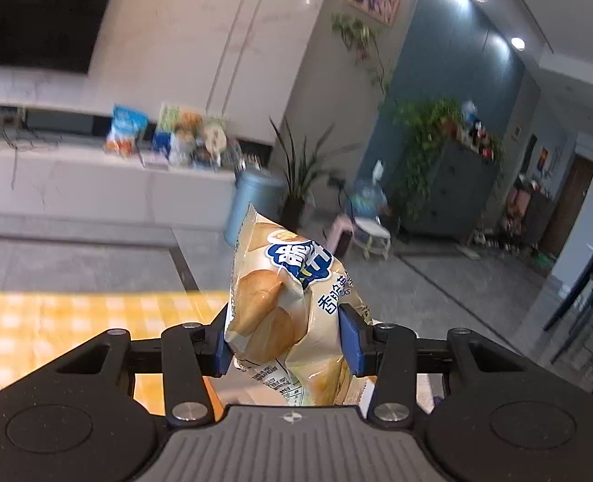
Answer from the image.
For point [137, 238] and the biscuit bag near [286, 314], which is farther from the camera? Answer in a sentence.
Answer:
Checking point [137, 238] against the biscuit bag near [286, 314], the farther from the camera turns out to be point [137, 238].
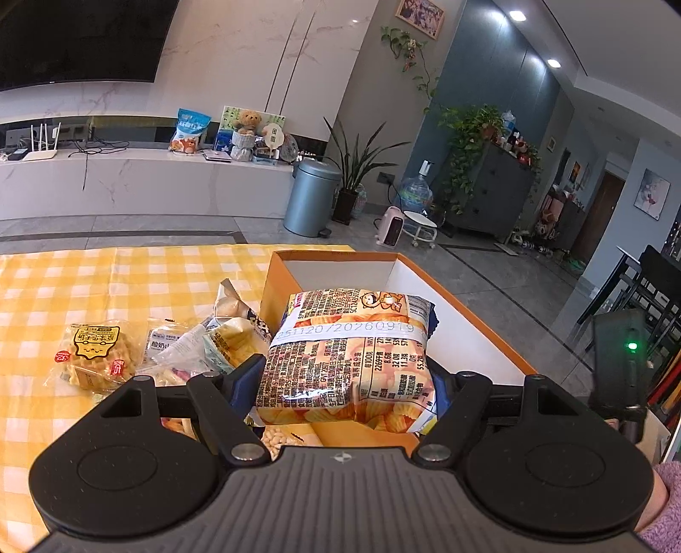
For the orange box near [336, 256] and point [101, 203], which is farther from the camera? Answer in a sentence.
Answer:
Checking the orange box near [336, 256] against point [101, 203], the farther from the camera turns out to be point [101, 203].
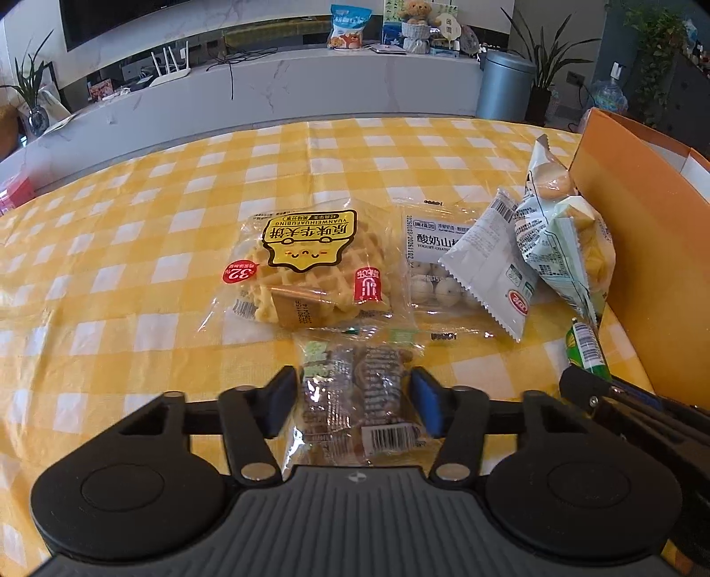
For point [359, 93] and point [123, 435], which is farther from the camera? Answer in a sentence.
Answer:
Checking point [359, 93] against point [123, 435], the farther from the camera turns out to be point [359, 93].
